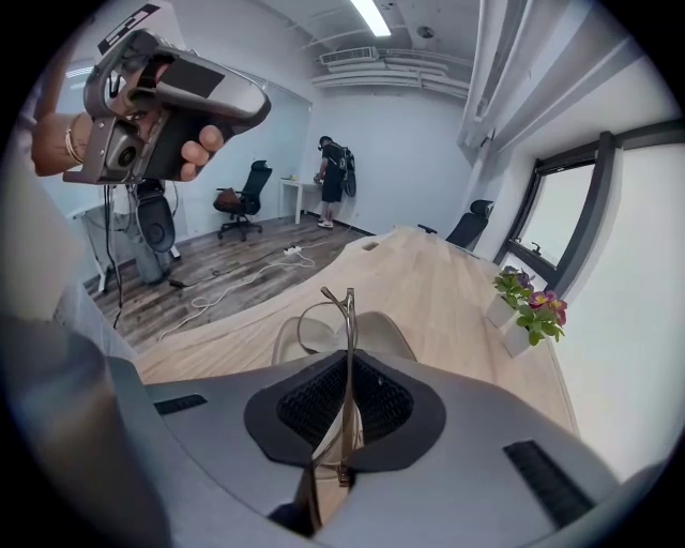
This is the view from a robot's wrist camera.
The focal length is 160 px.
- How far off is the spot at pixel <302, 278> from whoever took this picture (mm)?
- About 1572 millimeters
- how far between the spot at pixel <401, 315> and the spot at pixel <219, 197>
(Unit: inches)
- About 100.4 inches
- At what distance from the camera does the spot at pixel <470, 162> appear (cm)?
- About 175.5 centimeters
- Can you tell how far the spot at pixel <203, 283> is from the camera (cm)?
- About 117.0 centimeters
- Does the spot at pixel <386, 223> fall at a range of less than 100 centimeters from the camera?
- No
